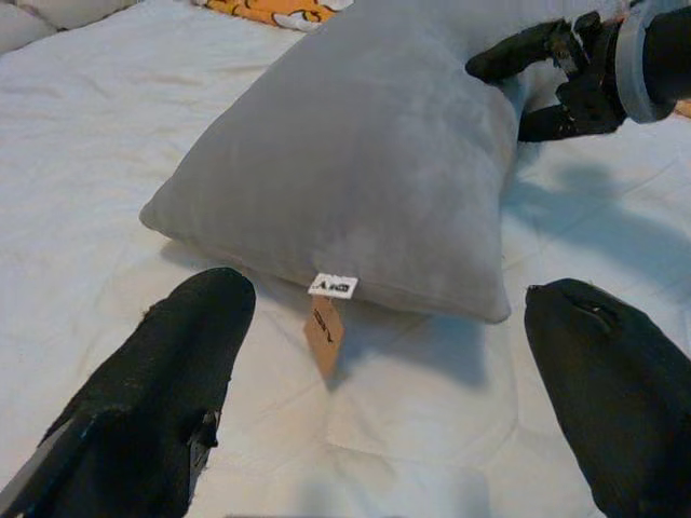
Operator: hey which is further back, the surface at (363, 295) or the surface at (566, 362)
Robot: Probably the surface at (363, 295).
Operator: Please tell me the depth of the small white label at (332, 285) as seen from the camera.
Robot: It's about 254 mm away.
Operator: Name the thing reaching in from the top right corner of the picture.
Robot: A black robot gripper
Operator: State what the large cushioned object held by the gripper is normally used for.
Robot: Resting or supporting the head or body
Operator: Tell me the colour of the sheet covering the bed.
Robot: The sheet is white.
